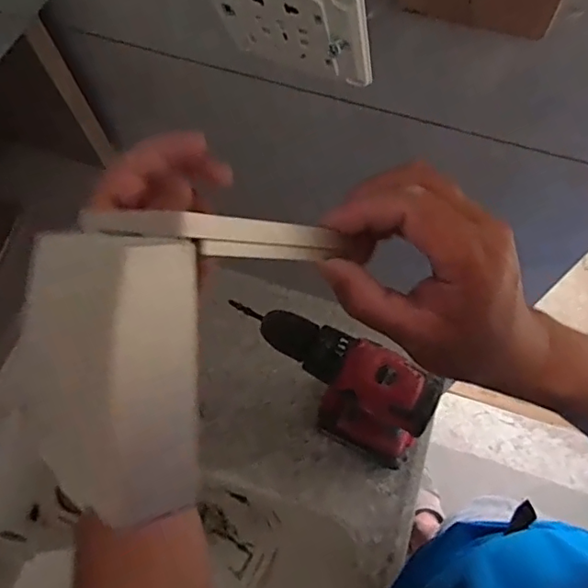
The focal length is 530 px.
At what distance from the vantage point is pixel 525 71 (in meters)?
0.293

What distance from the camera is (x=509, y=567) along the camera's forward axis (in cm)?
38.7

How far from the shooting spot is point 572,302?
1581 mm

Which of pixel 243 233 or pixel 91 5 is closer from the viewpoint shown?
pixel 243 233

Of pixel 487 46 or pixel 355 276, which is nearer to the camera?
pixel 355 276

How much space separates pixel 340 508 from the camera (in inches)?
25.27

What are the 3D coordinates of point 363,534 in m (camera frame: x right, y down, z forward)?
(0.082, 0.274, 0.634)

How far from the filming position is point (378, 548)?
0.630m

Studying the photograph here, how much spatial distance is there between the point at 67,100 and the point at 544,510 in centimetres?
136.6

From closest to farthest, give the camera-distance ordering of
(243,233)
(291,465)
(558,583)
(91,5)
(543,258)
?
(243,233)
(558,583)
(91,5)
(543,258)
(291,465)

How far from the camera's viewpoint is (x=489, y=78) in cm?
30.8

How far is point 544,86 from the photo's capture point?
0.982 feet

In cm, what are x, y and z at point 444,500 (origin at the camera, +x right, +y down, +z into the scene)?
(38.7, 52.1, 138.4)

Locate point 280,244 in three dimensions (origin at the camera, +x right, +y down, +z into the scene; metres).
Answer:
(-0.005, -0.023, 0.240)

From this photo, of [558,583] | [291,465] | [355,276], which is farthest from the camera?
[291,465]

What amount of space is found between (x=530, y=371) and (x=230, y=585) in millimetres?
632

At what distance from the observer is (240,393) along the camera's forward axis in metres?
0.703

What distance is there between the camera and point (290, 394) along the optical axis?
2.303ft

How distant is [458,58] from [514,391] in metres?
0.195

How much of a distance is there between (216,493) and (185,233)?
67.3 centimetres

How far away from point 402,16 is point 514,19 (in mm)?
61

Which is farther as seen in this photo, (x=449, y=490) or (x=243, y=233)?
(x=449, y=490)

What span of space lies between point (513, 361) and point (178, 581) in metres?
0.266
